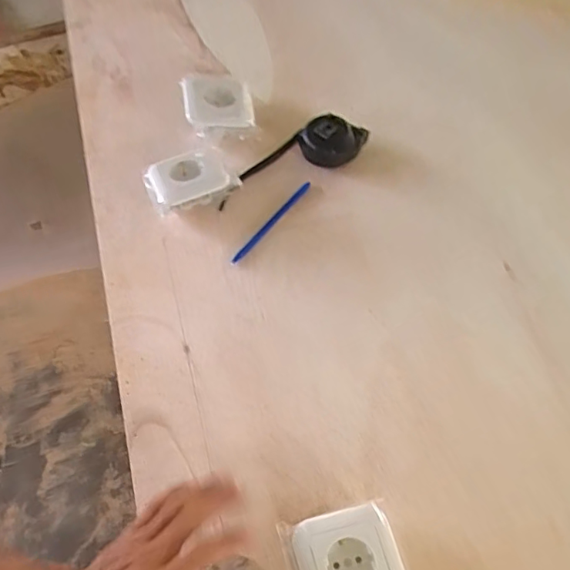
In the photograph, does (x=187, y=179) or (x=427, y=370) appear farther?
(x=187, y=179)

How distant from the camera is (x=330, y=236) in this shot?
0.609 metres

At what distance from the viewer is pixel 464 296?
0.584 metres

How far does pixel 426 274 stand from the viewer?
59.2 cm

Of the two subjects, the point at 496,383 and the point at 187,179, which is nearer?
the point at 496,383

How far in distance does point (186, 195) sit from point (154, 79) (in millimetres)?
217

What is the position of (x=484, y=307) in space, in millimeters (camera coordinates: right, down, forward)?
(203, 26, 579)

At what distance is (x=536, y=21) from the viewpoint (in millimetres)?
767

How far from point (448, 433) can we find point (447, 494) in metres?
0.057

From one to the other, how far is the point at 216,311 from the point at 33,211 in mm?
741

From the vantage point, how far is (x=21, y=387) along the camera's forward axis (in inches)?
52.32

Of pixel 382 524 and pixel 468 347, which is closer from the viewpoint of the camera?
pixel 382 524

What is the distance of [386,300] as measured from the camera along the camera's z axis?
0.578 m

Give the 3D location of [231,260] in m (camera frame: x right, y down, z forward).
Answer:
(-0.060, -0.025, 0.591)

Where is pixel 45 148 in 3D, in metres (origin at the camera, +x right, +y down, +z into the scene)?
(-0.457, -0.259, 1.005)

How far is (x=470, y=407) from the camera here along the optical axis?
527 mm

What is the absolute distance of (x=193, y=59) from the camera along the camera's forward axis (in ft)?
2.403

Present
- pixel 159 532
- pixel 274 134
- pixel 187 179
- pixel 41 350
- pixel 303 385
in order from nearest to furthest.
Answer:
1. pixel 159 532
2. pixel 303 385
3. pixel 187 179
4. pixel 274 134
5. pixel 41 350

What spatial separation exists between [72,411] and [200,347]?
92.1cm

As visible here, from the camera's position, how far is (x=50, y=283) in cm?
141.7

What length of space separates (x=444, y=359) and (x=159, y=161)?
0.380m

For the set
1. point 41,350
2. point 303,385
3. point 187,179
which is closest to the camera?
point 303,385

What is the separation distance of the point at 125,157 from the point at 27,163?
47.2 cm
